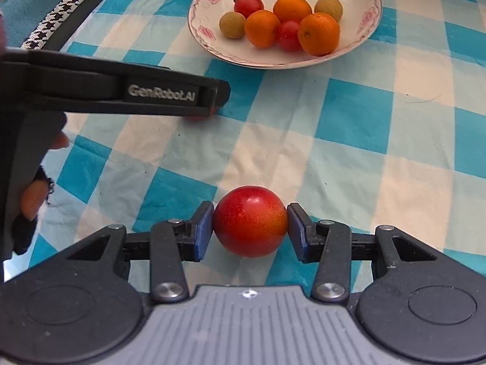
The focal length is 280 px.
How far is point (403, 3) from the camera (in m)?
0.235
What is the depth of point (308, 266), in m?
0.161
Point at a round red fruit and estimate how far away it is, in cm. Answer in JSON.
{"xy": [250, 220], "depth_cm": 12.0}
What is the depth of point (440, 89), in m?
0.187
